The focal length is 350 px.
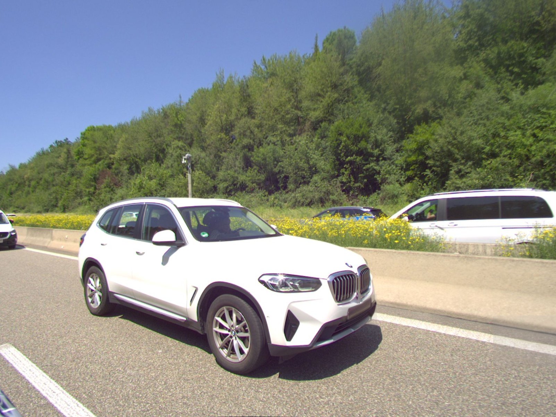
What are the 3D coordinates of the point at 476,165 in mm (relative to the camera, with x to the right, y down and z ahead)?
(15670, -3266, 28500)

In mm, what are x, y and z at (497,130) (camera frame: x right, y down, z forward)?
(16391, -5704, 27127)

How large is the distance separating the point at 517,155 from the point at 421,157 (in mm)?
6841

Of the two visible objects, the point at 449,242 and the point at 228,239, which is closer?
the point at 228,239

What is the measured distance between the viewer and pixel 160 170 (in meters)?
60.6

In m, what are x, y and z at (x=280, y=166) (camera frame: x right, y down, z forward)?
(0.24, -5.28, 45.16)

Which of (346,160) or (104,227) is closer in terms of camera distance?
(104,227)

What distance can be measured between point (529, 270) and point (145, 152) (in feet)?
245

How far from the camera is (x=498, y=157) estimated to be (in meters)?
31.4

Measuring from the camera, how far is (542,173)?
25487mm

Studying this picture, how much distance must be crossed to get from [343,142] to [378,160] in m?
3.83

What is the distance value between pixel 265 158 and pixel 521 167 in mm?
26250

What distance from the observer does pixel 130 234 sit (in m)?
4.48

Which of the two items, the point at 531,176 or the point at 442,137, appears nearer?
the point at 531,176

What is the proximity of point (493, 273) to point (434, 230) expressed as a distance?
1.97 m

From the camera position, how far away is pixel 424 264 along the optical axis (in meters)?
5.23

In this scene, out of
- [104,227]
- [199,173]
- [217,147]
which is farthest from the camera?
[217,147]

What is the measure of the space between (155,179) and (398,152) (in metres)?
41.7

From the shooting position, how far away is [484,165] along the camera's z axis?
87.3 feet

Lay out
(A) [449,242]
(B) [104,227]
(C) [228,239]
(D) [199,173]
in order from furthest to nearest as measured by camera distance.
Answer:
(D) [199,173], (A) [449,242], (B) [104,227], (C) [228,239]

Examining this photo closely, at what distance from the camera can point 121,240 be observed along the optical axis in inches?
183

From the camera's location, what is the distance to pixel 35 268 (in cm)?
926

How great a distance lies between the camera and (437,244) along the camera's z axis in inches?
242
